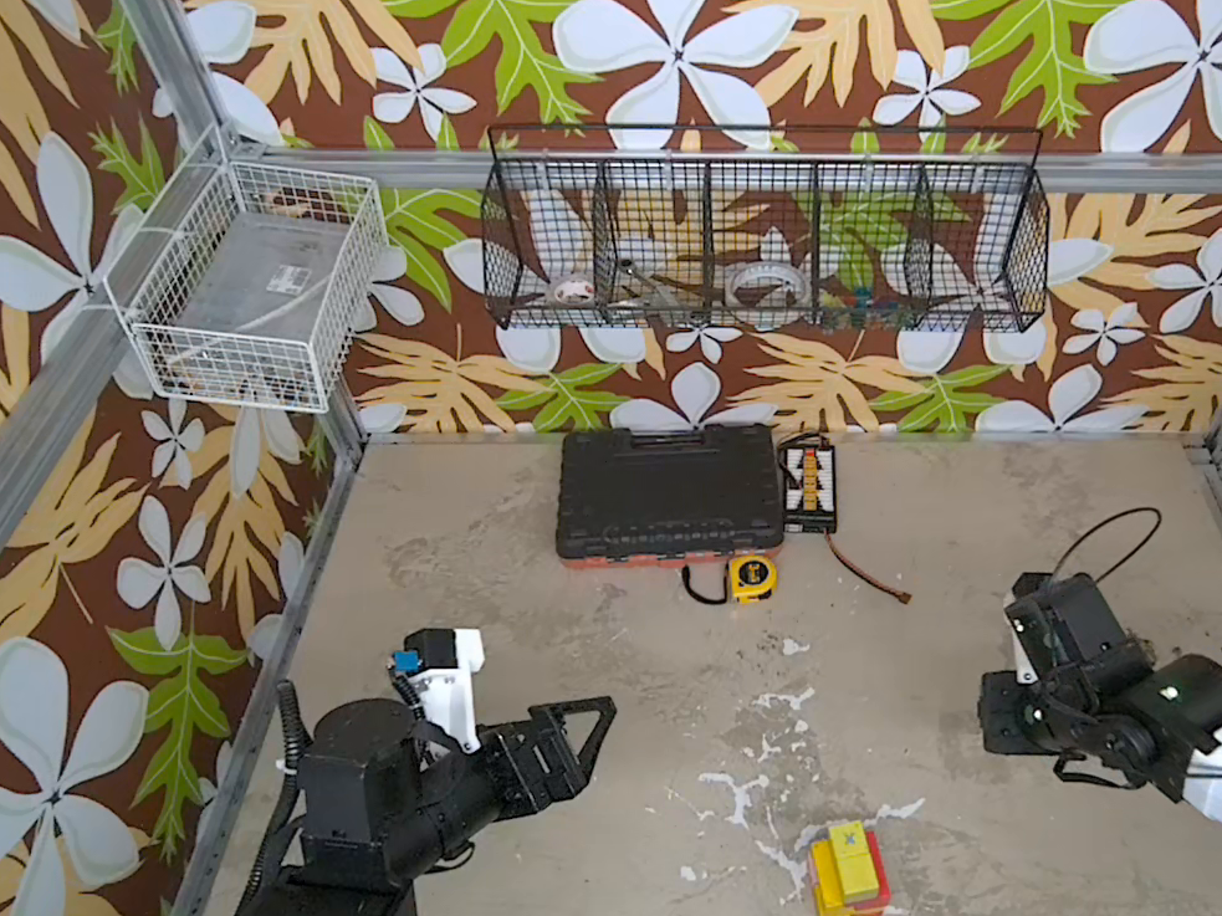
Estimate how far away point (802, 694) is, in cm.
99.1
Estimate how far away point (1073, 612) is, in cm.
62.0
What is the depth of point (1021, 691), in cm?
73.1
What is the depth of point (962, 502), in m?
1.160
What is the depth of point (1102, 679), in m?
0.615
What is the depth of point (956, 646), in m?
1.030
